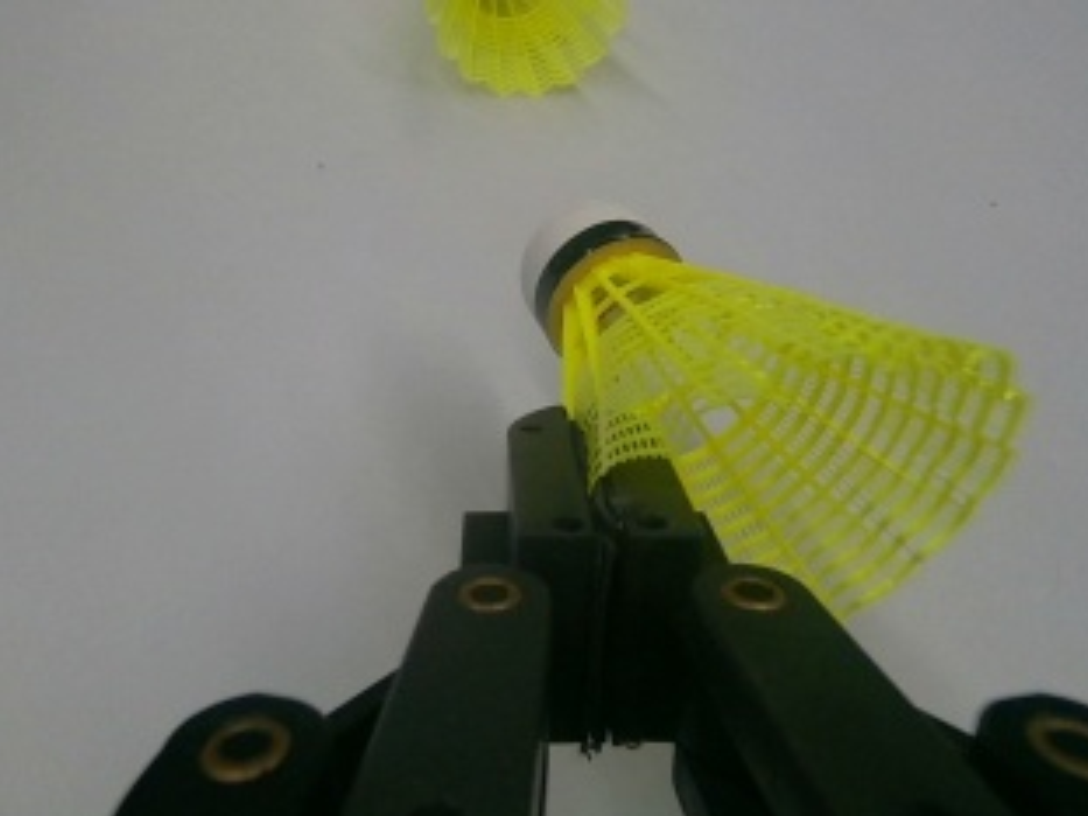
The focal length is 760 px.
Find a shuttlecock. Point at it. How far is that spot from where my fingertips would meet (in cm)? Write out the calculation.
Where the fingertips would meet: pixel (569, 478), depth ≈ 11.2 cm
Shuttlecock: pixel (523, 43), depth ≈ 25.3 cm
Forward = object depth - fingertip depth = 25.3 - 11.2 = 14.1 cm
Right of the fingertips ≈ -0.4 cm
Down from the fingertips ≈ -13.5 cm
Distance = sqrt(forward^2 + right^2 + down^2) = sqrt(14.1^2 + (-0.4)^2 + (-13.5)^2) = 19.5 cm
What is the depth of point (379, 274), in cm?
20.0
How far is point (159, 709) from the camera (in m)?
0.135
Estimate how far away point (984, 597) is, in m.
0.167
